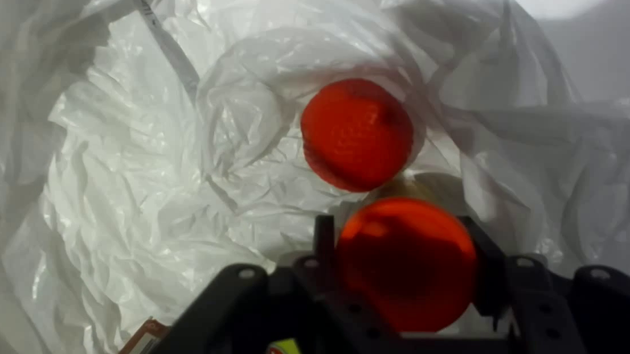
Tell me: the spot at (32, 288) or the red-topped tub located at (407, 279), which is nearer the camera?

The red-topped tub located at (407, 279) is nearer.

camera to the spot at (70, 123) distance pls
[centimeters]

About 19.6 centimeters from the camera.

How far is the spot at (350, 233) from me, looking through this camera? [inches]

That's 6.0 inches.

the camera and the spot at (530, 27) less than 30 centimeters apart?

yes

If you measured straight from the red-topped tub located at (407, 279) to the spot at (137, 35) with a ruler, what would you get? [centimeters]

approx 14.8 centimeters

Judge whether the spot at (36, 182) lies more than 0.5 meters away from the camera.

no

